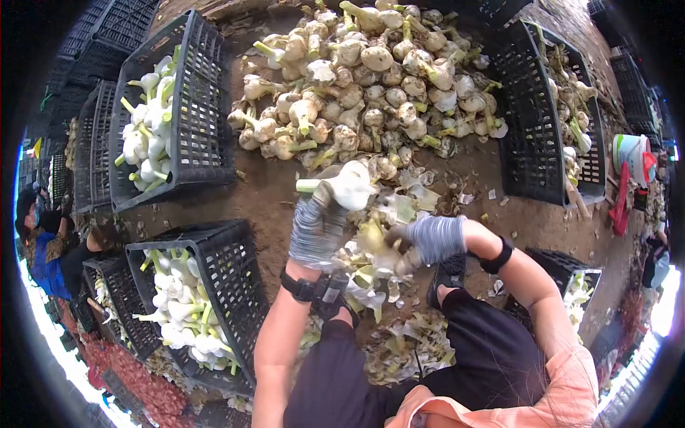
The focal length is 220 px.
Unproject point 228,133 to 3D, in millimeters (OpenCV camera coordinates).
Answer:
(-315, -219, 475)

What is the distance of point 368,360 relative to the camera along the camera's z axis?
57.7cm

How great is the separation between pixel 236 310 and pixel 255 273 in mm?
138

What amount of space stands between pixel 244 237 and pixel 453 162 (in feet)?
1.823

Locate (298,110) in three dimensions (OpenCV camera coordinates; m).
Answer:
(-0.097, -0.203, 0.373)

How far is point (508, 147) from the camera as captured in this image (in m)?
0.450

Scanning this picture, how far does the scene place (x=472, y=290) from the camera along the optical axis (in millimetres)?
575

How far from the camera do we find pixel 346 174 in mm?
254

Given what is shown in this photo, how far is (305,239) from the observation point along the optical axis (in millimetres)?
295

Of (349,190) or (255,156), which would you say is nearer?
(349,190)

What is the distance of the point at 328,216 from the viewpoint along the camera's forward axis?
0.332m

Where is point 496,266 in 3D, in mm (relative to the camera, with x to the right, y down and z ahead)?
(220, 73, 271)

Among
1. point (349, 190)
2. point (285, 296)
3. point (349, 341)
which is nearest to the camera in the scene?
point (349, 190)

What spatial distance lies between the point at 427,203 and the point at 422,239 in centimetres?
22.8

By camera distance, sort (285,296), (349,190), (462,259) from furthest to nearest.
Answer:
1. (462,259)
2. (285,296)
3. (349,190)

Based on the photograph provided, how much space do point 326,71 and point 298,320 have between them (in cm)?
43.2

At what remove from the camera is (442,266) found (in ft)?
1.637

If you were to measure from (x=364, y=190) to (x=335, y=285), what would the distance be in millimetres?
164

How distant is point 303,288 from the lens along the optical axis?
12.05 inches

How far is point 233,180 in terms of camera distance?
469 millimetres

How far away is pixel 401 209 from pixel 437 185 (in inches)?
4.94

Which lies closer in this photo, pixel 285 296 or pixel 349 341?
pixel 285 296
